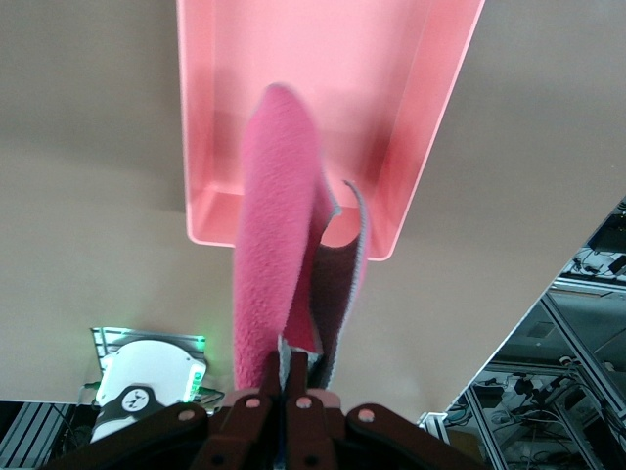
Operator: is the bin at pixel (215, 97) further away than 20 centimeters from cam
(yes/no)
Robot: yes
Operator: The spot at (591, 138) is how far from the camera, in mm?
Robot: 491
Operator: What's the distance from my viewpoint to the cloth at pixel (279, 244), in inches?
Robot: 7.0
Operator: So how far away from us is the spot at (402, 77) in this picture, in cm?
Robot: 43.2
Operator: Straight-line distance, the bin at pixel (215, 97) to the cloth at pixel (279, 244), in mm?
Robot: 320
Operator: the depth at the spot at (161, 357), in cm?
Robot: 67.1
